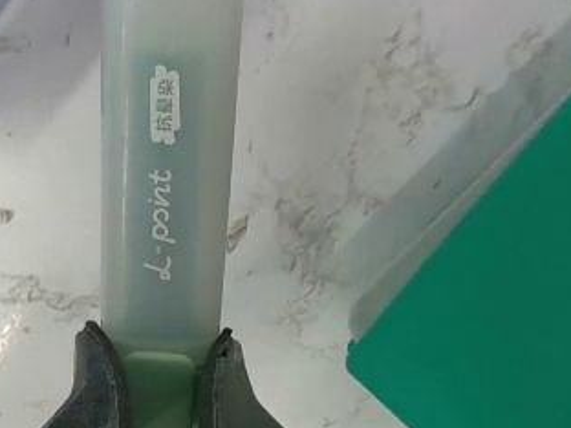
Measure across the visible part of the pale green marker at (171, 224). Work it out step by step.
True size ~ 2.2 cm
Edge pixels: (103, 224), (226, 224)
Size in the image = 226 - 103 = 123 px
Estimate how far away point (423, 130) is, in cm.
25.6
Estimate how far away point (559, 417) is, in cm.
22.8
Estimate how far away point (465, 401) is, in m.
0.222
